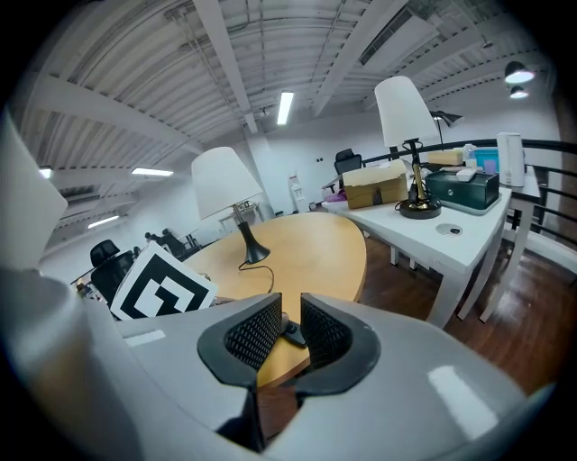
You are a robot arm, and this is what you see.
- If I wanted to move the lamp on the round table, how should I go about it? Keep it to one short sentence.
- Grip it by its dark stem rather than the white shade, and watch the cord trailing from its base.
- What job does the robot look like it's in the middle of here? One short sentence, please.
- The gripper seems to be reaching for a small dark object on the round wooden table, though the exact task isn't clear.
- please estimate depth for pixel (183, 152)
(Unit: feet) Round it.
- 10 feet
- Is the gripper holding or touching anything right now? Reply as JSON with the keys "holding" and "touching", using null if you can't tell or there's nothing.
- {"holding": null, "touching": null}
